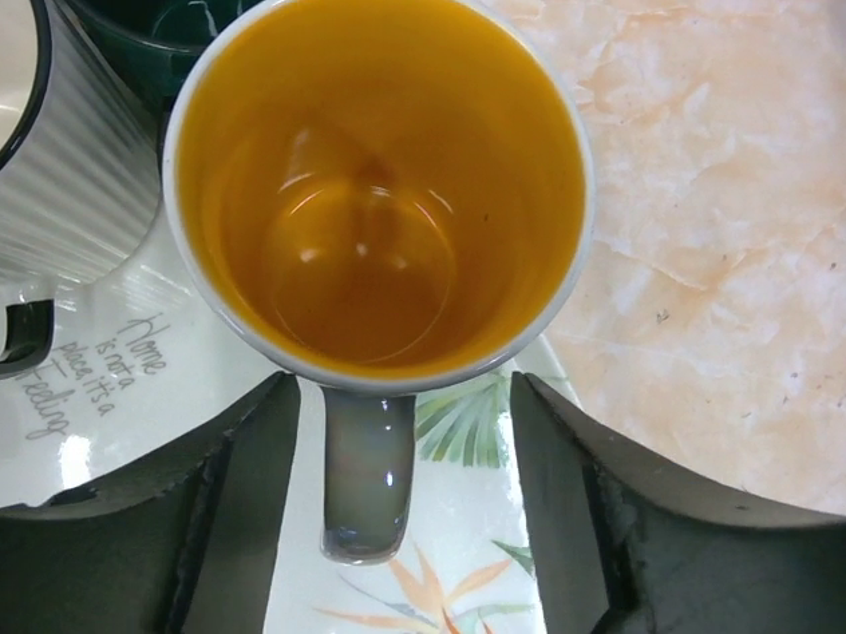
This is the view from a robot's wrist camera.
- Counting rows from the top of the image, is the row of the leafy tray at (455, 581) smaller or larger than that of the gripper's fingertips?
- larger
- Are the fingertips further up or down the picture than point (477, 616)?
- up
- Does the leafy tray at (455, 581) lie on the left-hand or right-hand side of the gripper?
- right
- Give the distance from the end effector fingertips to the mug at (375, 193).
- roughly 2.5 inches
